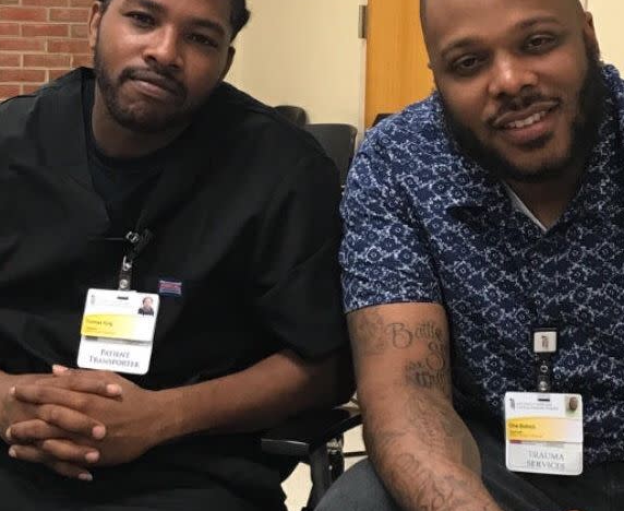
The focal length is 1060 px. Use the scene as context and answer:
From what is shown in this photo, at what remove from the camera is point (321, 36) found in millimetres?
5252

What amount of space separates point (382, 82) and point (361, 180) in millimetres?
2980

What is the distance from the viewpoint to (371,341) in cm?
167

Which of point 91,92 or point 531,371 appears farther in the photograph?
point 91,92

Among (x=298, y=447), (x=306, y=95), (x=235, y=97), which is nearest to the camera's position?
(x=298, y=447)

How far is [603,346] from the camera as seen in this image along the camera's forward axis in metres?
1.65

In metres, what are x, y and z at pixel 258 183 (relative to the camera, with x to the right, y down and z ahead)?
(-0.09, -0.12, 1.83)

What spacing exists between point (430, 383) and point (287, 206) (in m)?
0.41

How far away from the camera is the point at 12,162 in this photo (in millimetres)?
1908

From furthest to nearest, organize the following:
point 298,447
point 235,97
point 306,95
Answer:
1. point 306,95
2. point 235,97
3. point 298,447

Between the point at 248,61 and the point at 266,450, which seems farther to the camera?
the point at 248,61

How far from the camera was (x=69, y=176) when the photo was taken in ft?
6.14

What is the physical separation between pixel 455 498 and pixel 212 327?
1.87 feet

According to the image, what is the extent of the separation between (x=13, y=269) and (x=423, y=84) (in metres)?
2.78

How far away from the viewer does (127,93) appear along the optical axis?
1.85 meters

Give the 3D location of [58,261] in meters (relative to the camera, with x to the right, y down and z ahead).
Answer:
(-0.44, 0.01, 1.84)

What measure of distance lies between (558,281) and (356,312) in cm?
32

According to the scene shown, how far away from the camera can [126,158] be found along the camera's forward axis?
189 cm

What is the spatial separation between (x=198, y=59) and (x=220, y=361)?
527 mm

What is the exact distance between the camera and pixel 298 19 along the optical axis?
5530 millimetres

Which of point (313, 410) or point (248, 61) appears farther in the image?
point (248, 61)

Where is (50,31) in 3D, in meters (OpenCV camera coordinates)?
(-1.48, -1.27, 6.03)

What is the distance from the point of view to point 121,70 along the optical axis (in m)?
1.87
